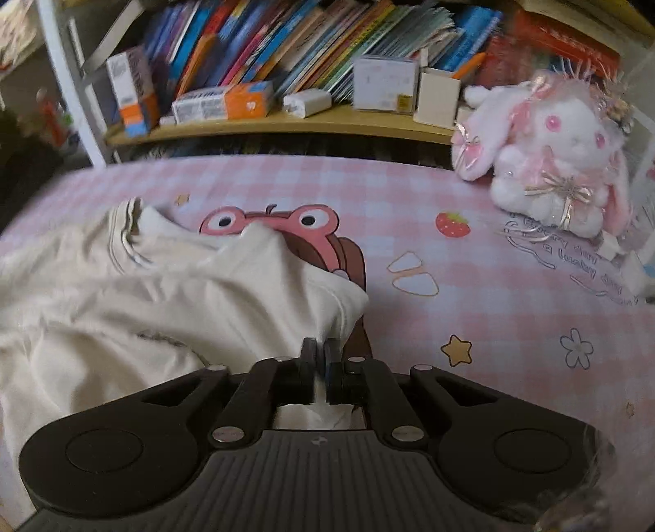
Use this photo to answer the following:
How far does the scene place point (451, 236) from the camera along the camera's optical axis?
274 millimetres

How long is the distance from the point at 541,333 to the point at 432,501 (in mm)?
239

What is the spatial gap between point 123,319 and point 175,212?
166 mm

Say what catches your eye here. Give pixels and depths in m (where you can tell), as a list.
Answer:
- printed cartoon character (269,217)
- cream T-shirt (164,295): 0.198 m
- plush rabbit (548,154): 0.227 m

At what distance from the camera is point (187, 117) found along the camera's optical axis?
378 mm

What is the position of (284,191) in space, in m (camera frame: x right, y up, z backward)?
(-0.034, 0.088, -0.324)

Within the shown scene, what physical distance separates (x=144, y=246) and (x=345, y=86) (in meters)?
0.327

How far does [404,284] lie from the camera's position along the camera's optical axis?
0.241m

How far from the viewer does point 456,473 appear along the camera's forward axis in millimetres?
42

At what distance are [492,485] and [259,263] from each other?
19.3 cm

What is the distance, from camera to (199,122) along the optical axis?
0.383m

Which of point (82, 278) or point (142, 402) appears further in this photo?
point (82, 278)

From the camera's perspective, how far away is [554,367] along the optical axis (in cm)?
18.3

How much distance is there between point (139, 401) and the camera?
61 millimetres

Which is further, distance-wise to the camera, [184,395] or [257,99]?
[257,99]

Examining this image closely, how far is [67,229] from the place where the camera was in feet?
0.982

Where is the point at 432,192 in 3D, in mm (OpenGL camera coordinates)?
(129, 89, -316)

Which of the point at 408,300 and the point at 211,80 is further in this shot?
the point at 211,80
